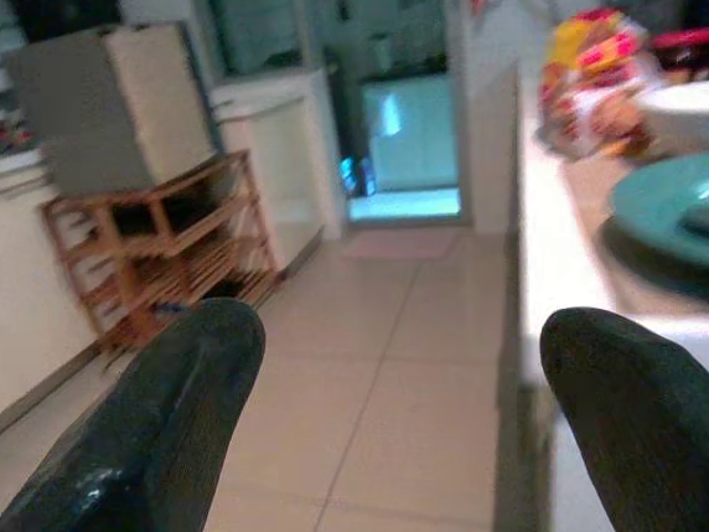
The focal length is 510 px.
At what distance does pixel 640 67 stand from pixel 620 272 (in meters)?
0.324

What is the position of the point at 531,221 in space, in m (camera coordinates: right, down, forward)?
(0.148, -0.037, 0.422)

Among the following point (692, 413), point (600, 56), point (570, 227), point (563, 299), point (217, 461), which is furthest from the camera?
point (600, 56)

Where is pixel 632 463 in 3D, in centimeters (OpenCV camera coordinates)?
(4.1, 2.9, 7.3)

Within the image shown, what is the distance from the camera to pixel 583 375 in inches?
3.47

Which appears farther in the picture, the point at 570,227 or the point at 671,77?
the point at 671,77

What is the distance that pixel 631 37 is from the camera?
1.664 ft

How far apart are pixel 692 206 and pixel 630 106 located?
0.213m

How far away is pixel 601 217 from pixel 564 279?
105mm

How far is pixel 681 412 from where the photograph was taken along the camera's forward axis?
0.063 m

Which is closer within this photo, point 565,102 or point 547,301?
point 547,301

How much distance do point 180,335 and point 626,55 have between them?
22.59 inches

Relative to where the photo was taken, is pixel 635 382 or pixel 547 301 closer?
pixel 635 382

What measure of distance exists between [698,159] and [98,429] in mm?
421

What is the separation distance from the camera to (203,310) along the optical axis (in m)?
0.087

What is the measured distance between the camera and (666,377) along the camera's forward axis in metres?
0.068

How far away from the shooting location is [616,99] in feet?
1.688

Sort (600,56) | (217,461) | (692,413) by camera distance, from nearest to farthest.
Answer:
1. (692,413)
2. (217,461)
3. (600,56)

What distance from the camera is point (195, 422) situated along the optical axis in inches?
2.75

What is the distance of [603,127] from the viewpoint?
51.2cm

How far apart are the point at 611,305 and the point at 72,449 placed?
0.927ft

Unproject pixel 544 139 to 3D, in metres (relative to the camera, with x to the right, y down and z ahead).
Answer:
(0.228, -0.151, 0.604)

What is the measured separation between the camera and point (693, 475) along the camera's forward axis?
6.0 cm
